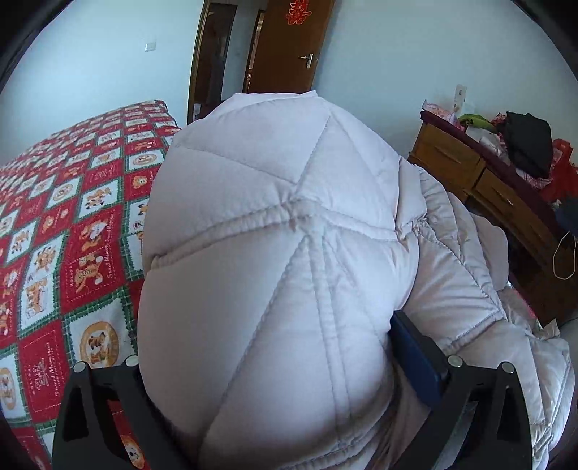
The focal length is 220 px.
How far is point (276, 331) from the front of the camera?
0.198 feet

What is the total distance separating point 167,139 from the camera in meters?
0.427

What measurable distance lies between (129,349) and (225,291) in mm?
151

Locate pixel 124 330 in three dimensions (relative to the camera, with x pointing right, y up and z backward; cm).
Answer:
(-14.4, -7.0, -14.2)

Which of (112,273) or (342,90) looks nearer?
(112,273)

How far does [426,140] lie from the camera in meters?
0.712

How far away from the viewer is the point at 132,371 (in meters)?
0.054

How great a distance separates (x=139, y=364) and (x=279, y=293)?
6.0 centimetres

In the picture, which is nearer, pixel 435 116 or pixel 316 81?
pixel 435 116

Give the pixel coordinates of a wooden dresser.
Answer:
(481, 181)

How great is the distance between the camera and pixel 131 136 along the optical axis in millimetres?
427

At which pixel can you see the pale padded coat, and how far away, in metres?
(275, 253), 0.067 metres

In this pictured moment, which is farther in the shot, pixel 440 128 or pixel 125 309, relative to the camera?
pixel 440 128

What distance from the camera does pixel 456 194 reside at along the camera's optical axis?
0.699 metres

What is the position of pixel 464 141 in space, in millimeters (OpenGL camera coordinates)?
(665, 413, -582)

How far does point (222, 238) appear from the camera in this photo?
0.068m

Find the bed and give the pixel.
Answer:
(72, 224)

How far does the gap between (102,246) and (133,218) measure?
0.059m

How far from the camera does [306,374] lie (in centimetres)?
5.8
